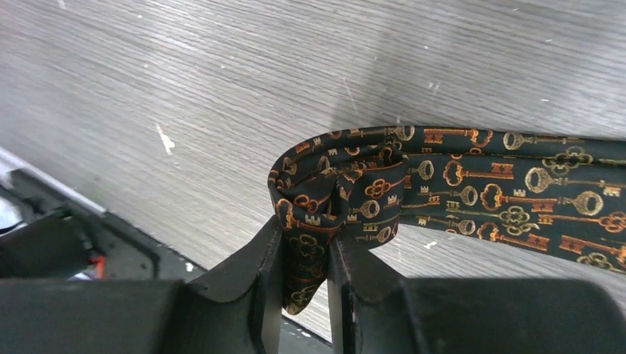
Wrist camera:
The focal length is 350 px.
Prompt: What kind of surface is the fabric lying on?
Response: It is lying on a light grey surface with a wood-grain look.

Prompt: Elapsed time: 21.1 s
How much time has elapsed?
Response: 21.1 seconds

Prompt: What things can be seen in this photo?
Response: A strip of dark cloth printed with keys, two dark gripper fingers, a wood-grain surface and some blurry dark items at the lower left.

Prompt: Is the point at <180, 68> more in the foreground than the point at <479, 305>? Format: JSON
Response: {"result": false}

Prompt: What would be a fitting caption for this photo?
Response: A gripper pinches a folded strip of dark, patterned fabric.

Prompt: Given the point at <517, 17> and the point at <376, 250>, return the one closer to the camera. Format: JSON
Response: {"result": "point at <517, 17>"}

